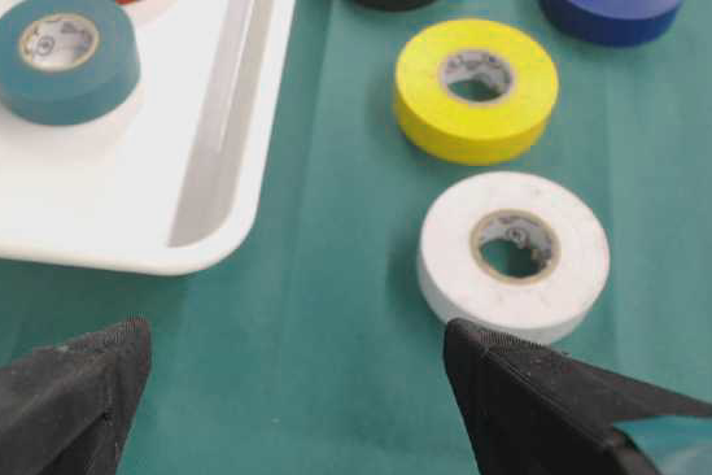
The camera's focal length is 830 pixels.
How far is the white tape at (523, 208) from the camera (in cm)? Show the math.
Real size ~ 7.6 cm
Edge pixels: (421, 233), (606, 275)
Size in pixels = sqrt((606 - 421)**2 + (275 - 233)**2) = 190 px
Distance = focal length * real size / size in pixels = 830 * 7.6 / 190 = 33.2 cm
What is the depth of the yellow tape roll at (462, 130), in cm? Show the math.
Real size ~ 7.4 cm
Edge pixels: (396, 89), (557, 95)
Size in pixels = sqrt((557 - 396)**2 + (95 - 89)**2) = 161 px
Distance = focal length * real size / size in pixels = 830 * 7.4 / 161 = 38.1 cm
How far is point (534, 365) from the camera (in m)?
0.13
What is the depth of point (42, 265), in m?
0.36
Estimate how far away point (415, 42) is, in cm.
40.0
